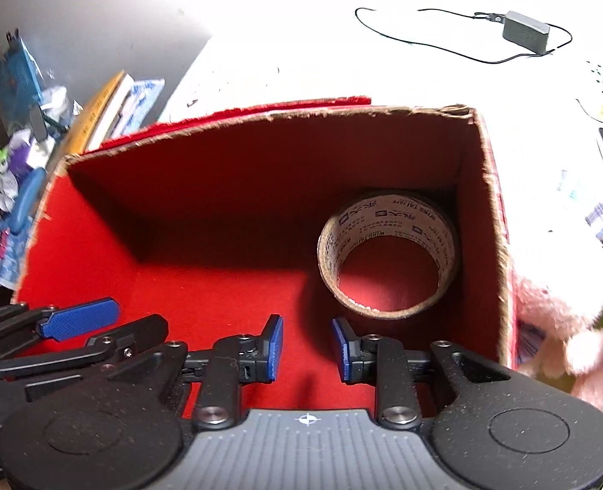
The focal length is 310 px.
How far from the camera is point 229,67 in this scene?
41.2 cm

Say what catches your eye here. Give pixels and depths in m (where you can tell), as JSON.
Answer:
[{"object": "box", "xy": [484, 206], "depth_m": 0.116}, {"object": "brown tape roll", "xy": [388, 258], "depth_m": 0.239}, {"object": "pink plush", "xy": [563, 309], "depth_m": 0.115}, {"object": "blue packet", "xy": [15, 79]}]

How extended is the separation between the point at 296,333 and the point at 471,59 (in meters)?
0.356

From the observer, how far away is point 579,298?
112 millimetres

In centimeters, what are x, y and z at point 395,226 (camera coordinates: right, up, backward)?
(7.0, 1.4, -22.9)

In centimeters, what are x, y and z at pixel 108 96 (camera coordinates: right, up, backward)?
(-32.7, 25.0, -42.3)

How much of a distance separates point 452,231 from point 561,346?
98 mm

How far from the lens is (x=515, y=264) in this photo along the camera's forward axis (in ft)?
0.444

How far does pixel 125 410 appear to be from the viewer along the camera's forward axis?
52 millimetres

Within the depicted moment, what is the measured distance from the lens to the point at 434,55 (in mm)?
321

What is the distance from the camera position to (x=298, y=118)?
149mm

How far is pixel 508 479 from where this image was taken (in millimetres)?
33

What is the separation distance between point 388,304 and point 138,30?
0.644 meters

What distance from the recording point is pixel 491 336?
99 mm

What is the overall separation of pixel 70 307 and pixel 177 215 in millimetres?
138

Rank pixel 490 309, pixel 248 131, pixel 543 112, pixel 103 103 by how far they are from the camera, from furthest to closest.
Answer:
pixel 103 103 → pixel 543 112 → pixel 248 131 → pixel 490 309

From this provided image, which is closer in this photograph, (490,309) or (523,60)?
(490,309)

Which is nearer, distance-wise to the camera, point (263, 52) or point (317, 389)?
point (317, 389)
